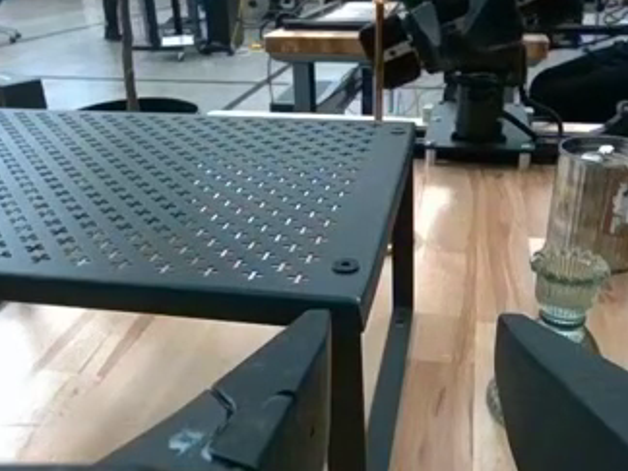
1. delta depth the surface at (396, 376) vs the surface at (353, 320)?
7.5 in
2. From this vantage point, how far off is the surface at (45, 227)?
12.1 in
3. Determine the distance from the surface at (43, 376) to the surface at (353, 320).
12.4 in
4. Which is nearer to the camera, would you say: the surface at (530, 169) or the surface at (43, 376)?
the surface at (43, 376)
5. Need depth of the surface at (427, 123) from the camera.
34.4 in
6. Please determine how far apart the surface at (427, 123) and the surface at (396, 376) are.
20.4 in
7. At what distance from the camera does the surface at (39, 357) appear?
19.2 in
8. Straight-line distance, the surface at (530, 169) to the surface at (39, 357)?
24.6 in
